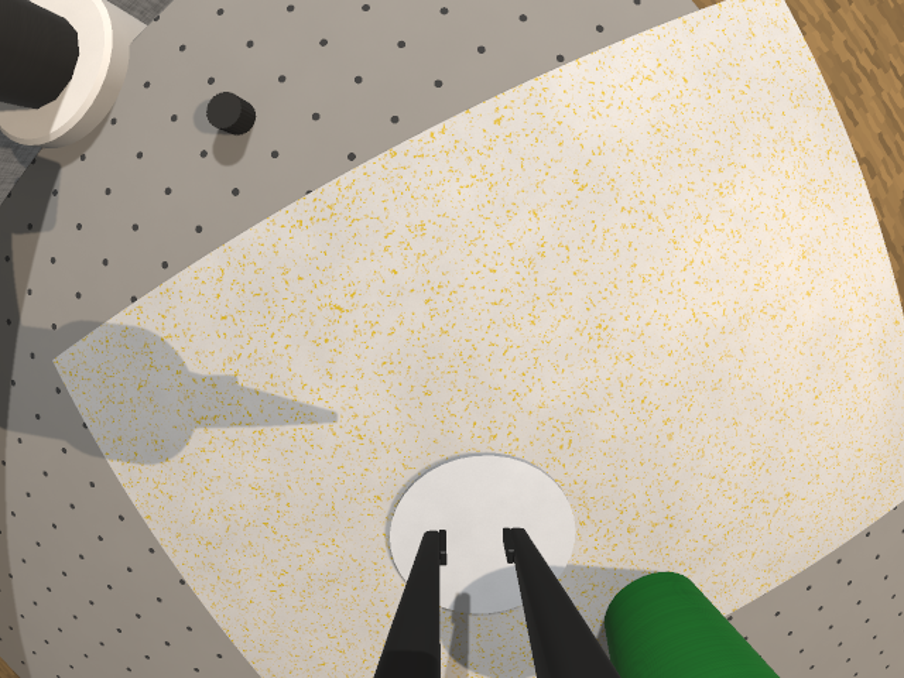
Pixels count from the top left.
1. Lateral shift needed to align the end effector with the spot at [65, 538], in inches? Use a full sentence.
Relative to the jaws, the side-to-side position of the spot at [65, 538] is 9.7 in left.
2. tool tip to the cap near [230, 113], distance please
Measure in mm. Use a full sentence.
The cap near [230, 113] is located 201 mm from the end effector's fingertips.
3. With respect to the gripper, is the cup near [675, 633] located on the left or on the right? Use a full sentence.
Measured against the claw, the cup near [675, 633] lies right.
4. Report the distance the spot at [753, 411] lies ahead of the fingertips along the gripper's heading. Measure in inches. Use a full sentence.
The axial distance from the jaws to the spot at [753, 411] is 3.9 in.
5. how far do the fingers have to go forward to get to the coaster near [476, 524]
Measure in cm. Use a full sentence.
The approach-axis offset between the TCP and the coaster near [476, 524] is 9.9 cm.
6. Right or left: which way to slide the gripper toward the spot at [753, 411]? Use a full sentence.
The spot at [753, 411] lies to the gripper's right.
